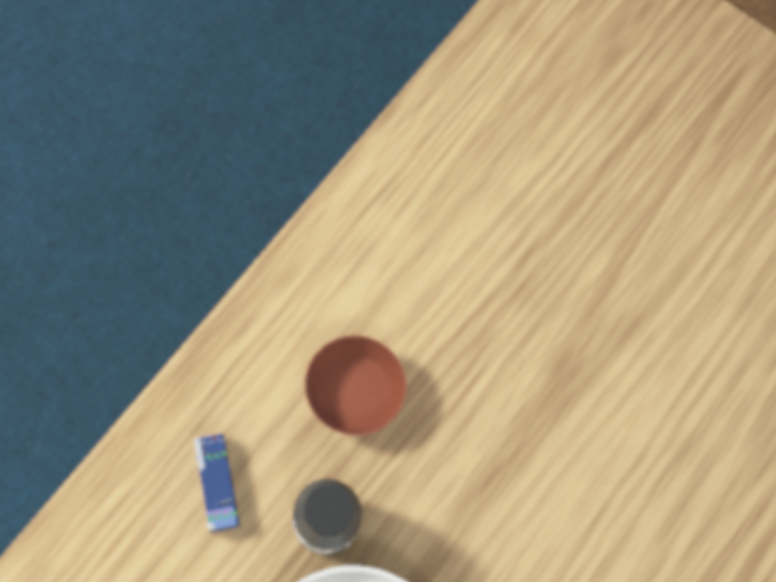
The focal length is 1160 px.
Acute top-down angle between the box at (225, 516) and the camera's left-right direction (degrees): 78°
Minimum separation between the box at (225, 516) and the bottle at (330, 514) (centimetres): 3.6 cm
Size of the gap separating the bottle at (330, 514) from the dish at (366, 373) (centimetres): 3.4 cm
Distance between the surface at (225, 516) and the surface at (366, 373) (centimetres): 13.9 cm
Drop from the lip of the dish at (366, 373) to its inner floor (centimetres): 2.4 cm
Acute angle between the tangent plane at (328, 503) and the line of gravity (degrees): 90°
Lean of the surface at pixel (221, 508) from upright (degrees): 90°
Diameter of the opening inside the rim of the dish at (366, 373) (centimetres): 6.7 cm
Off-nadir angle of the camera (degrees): 16°
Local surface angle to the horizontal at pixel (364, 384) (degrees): 0°
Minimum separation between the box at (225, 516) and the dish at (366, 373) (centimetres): 6.1 cm
